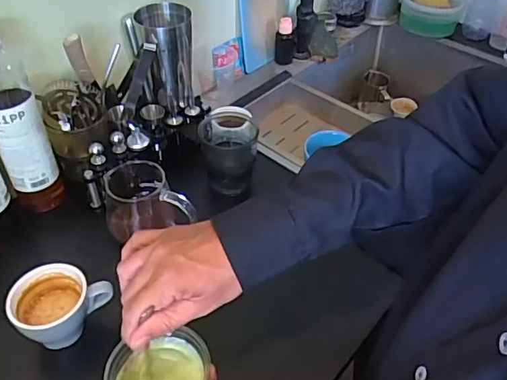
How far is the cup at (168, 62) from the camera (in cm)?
78.6
